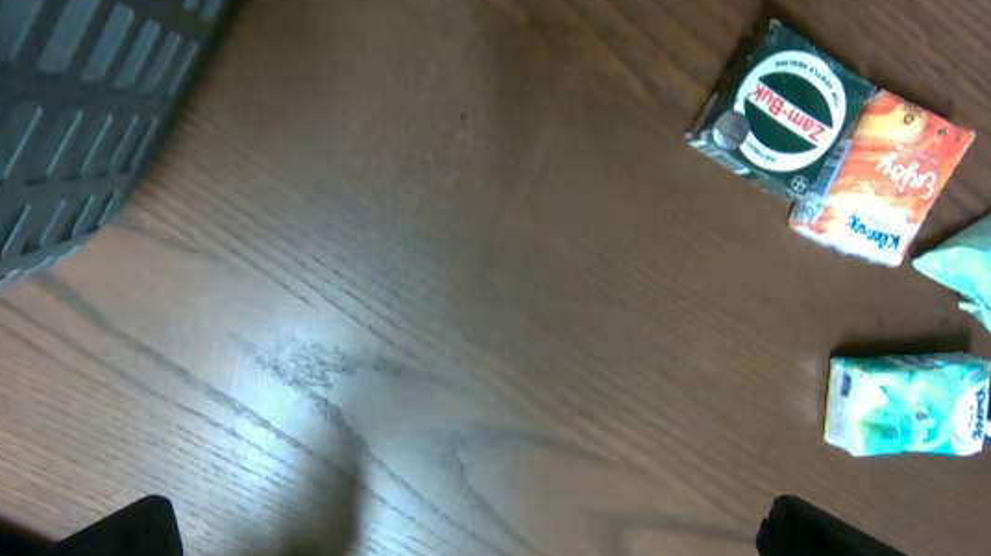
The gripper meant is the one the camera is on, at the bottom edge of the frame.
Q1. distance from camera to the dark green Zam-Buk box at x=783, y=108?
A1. 287mm.

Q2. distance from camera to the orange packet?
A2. 294mm.

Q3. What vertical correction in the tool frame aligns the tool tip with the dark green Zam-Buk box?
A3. Up: 38mm.

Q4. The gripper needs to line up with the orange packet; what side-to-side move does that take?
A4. Right: 196mm.

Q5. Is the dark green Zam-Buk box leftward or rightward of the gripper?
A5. Right.

